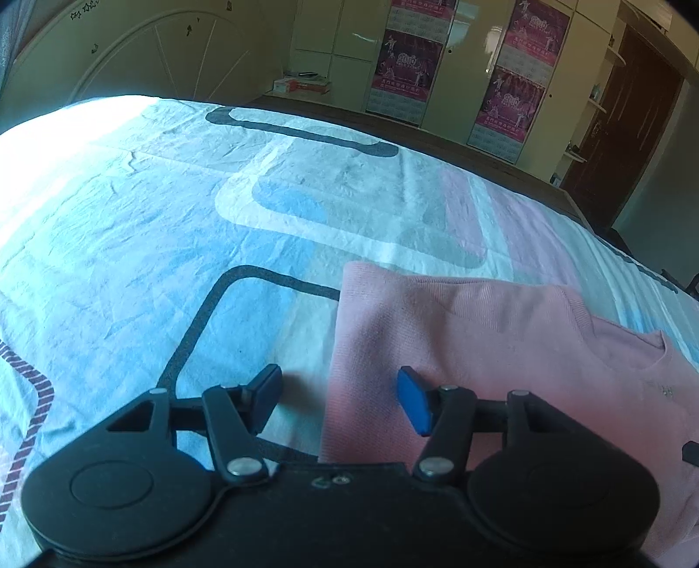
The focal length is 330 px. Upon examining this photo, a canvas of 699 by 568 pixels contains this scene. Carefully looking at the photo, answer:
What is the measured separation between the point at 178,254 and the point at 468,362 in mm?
192

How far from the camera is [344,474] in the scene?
5.8cm

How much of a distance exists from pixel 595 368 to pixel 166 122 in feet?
1.685

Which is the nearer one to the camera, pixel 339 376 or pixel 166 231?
pixel 339 376

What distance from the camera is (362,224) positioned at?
0.248 metres

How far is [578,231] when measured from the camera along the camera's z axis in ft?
1.116

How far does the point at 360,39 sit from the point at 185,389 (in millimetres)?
2298

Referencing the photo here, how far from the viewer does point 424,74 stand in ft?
5.685

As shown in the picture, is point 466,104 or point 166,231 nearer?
point 166,231

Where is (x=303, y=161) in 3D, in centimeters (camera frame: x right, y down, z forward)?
(-3.8, -13.2, 29.9)

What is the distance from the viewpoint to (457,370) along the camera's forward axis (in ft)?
0.554

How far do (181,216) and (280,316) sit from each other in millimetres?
118

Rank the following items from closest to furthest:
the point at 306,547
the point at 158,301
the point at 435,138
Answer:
the point at 306,547 → the point at 158,301 → the point at 435,138

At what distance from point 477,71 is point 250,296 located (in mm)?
2267

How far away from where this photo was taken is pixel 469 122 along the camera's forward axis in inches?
74.40

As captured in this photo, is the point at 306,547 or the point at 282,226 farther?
the point at 282,226

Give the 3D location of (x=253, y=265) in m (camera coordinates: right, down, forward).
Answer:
(-0.056, -0.020, 0.199)

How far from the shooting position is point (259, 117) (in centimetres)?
36.4

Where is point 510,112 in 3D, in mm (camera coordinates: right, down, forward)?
(1159, -1267, 1756)

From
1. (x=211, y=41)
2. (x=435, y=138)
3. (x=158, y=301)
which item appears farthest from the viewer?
(x=435, y=138)

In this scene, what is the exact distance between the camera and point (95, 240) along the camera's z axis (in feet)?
0.602

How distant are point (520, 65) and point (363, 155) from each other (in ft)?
7.001

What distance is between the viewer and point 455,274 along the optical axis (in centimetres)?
23.1
